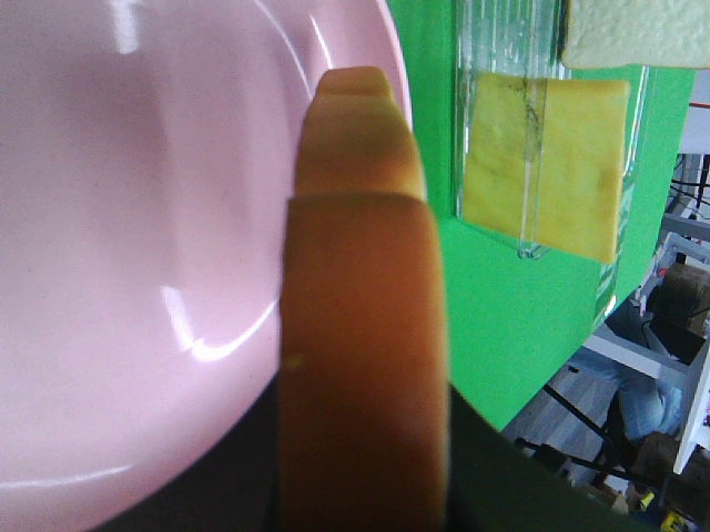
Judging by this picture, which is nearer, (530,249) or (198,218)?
(198,218)

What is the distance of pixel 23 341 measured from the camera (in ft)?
0.528

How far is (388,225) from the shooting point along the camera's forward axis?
0.206ft

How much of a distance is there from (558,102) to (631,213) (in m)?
0.359

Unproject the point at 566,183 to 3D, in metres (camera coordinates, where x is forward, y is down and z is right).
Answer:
(0.244, -0.026, 0.095)

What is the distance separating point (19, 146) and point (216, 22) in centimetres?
6.8

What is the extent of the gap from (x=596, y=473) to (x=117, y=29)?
2.774 m

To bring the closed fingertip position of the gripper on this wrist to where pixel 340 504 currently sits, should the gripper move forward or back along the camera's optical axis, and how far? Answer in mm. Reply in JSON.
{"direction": "back", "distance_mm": 63}

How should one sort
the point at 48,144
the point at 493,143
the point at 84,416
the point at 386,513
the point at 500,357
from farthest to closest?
the point at 500,357
the point at 493,143
the point at 84,416
the point at 48,144
the point at 386,513

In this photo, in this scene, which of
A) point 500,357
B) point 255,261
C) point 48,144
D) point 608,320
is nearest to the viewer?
point 48,144

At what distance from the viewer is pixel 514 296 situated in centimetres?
40.4

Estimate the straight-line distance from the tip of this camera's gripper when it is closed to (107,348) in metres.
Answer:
0.100

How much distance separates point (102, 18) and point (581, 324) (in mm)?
502

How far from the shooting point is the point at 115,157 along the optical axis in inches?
6.45

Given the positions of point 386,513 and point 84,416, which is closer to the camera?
point 386,513

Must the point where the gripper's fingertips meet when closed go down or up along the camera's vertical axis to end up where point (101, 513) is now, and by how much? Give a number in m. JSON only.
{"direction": "down", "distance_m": 0.055}

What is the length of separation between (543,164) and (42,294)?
204 millimetres

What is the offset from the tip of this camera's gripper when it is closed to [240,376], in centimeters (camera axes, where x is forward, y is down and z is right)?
(9.7, 2.2, -4.5)

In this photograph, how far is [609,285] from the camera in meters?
0.559

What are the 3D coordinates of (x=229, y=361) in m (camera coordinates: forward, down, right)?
(0.217, 0.047, -0.049)

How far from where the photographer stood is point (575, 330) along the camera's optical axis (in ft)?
1.729

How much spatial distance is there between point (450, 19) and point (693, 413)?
169.5 centimetres

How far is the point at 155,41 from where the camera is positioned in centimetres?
16.1

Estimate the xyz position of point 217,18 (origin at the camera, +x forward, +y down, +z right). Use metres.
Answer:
(0.170, -0.069, -0.042)

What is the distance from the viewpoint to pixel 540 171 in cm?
25.2

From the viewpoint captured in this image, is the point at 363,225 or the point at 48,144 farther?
the point at 48,144

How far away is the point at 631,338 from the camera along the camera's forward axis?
2.004 metres
